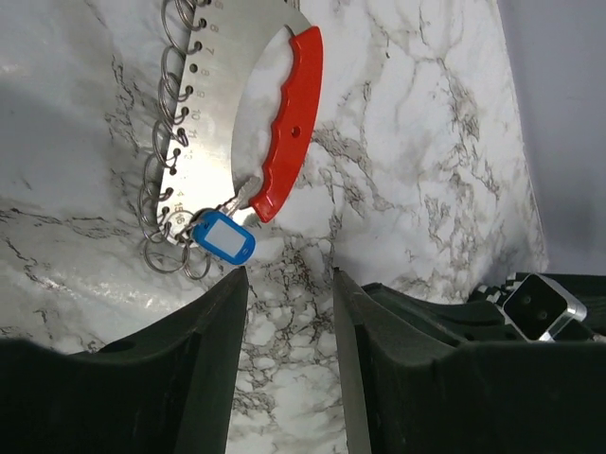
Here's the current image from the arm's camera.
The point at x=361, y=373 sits 7 centimetres from the camera.
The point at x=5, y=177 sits 14 centimetres from the camera.
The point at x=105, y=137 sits 16 centimetres from the camera.
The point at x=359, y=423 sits 7 centimetres from the camera.
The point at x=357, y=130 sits 27 centimetres from the camera.
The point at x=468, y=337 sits 25 centimetres from the camera.
